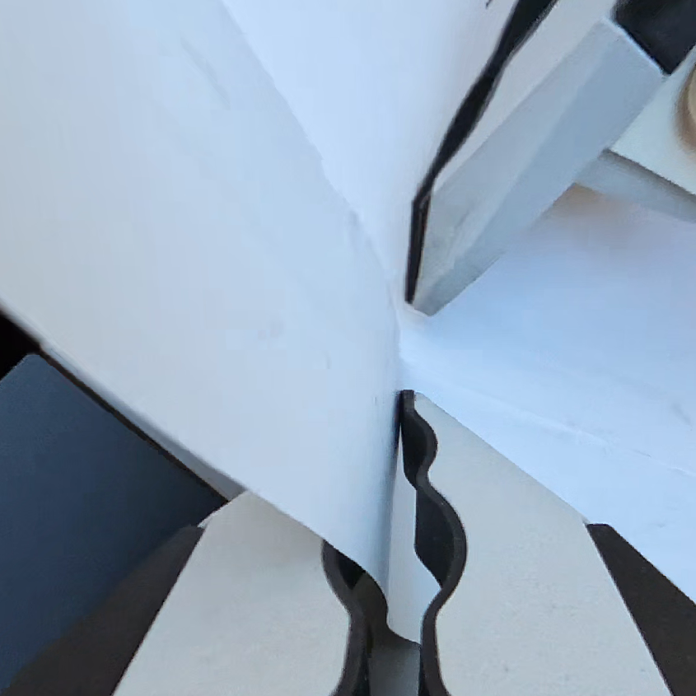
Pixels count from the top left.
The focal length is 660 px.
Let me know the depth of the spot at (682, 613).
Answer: ~7.3 cm.
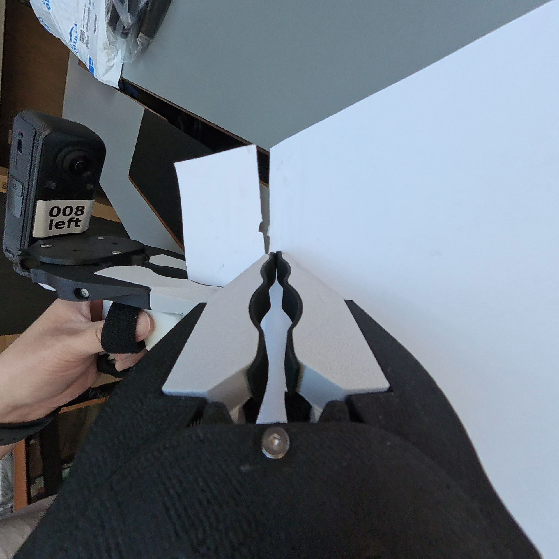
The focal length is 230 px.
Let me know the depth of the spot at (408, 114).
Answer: ~10.9 cm.
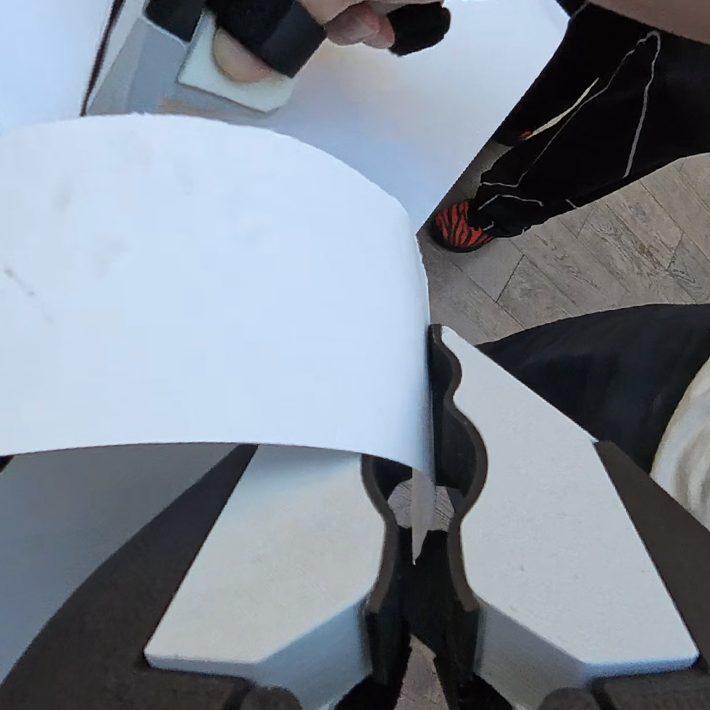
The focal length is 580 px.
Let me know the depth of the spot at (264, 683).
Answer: ~6.3 cm.
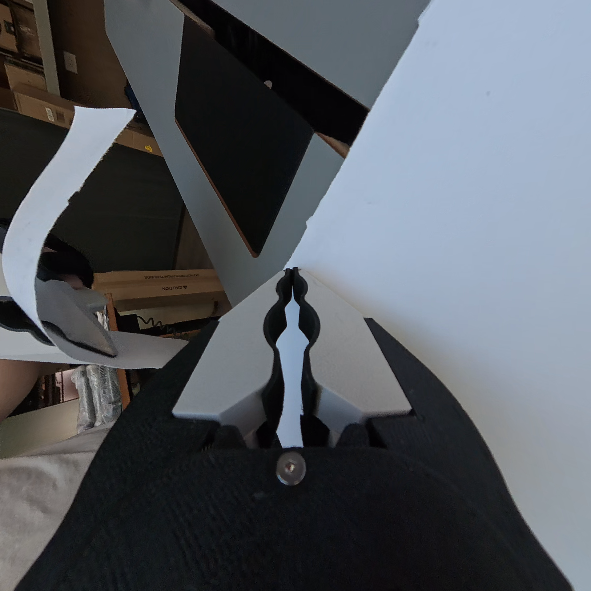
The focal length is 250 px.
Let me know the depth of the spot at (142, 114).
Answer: ~190.2 cm.
